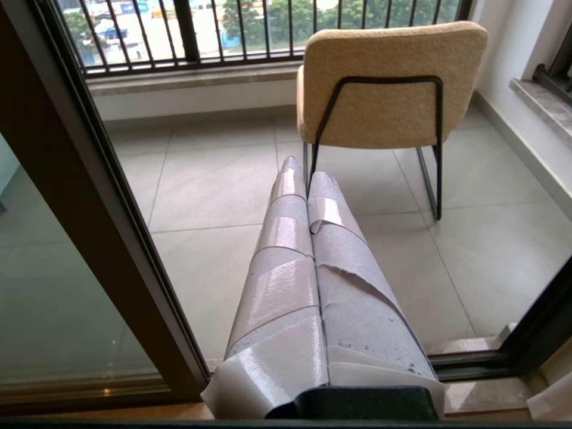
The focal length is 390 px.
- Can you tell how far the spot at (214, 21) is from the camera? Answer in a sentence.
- The distance between the camera and the spot at (214, 21) comes out to 1.91 m.
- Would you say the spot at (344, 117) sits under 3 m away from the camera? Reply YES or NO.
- YES
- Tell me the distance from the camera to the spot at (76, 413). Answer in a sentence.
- From where the picture was taken, the spot at (76, 413) is about 1.00 m away.
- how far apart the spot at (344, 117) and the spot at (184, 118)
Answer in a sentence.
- Measured point to point, the spot at (344, 117) and the spot at (184, 118) are 1.16 m apart.
